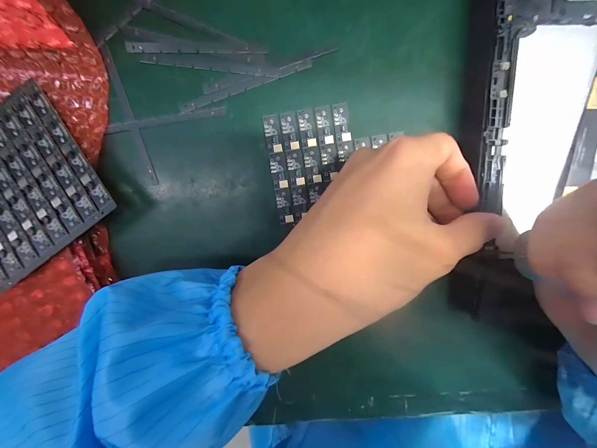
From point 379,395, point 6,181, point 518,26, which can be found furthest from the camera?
point 379,395

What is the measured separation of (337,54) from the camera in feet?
0.574

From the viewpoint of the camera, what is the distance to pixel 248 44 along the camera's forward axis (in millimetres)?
175

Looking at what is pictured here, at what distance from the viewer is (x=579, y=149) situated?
159 mm

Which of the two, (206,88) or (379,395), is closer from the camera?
(206,88)

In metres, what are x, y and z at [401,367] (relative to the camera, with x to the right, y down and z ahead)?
(0.081, 0.113, 0.207)

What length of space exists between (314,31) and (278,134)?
70 mm

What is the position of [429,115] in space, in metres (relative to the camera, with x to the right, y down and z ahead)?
(0.090, -0.075, 0.180)

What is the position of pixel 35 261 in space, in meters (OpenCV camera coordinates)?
(-0.167, 0.024, 0.166)

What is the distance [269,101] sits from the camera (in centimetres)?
18.0

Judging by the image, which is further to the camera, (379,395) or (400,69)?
(379,395)

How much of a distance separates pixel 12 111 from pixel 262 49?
17.2 centimetres

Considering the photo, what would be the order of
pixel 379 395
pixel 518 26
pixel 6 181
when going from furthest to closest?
1. pixel 379 395
2. pixel 6 181
3. pixel 518 26

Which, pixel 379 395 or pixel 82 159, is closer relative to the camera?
pixel 82 159

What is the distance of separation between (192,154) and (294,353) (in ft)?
0.479

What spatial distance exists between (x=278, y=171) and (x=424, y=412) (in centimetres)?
22.2

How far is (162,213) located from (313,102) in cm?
13.3

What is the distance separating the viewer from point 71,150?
17.0cm

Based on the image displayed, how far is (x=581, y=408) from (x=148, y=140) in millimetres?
340

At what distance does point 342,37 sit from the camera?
17.3 cm

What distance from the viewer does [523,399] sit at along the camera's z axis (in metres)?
0.206

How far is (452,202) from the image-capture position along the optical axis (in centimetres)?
17.2

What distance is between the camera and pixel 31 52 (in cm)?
16.6
